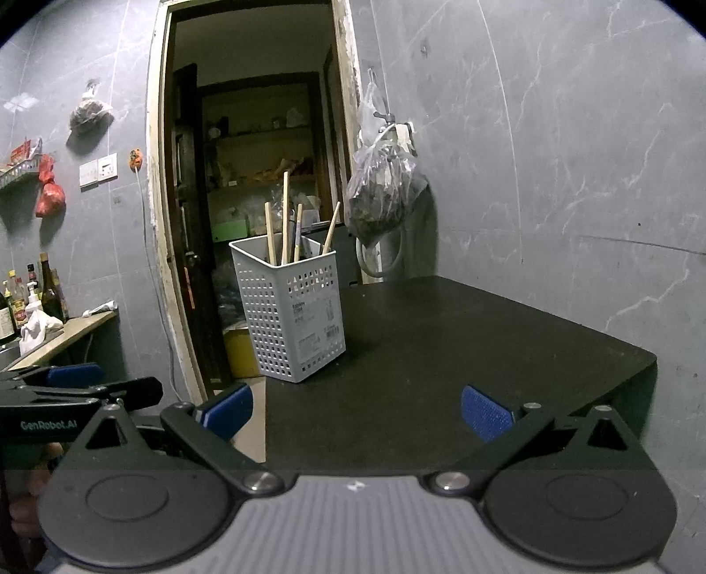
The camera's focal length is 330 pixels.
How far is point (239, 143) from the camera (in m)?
2.04
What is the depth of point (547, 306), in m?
0.52
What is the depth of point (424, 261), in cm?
100.4
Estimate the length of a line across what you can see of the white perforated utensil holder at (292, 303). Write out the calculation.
Physical size ≈ 12.3 cm
Edges: (246, 316), (339, 295)
Apparent size = sqrt((339 - 246)^2 + (316 - 295)^2) = 95 px
